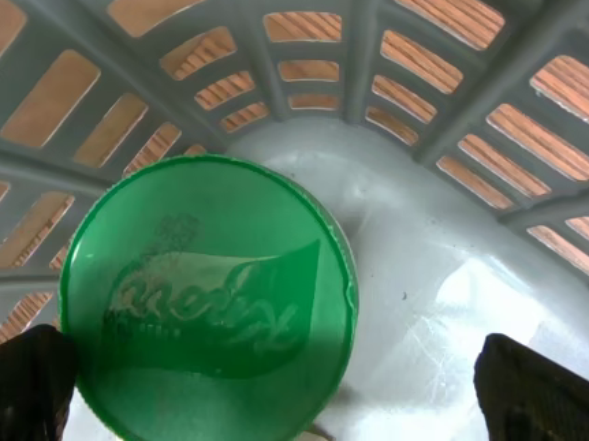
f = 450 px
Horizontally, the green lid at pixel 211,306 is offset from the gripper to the left.
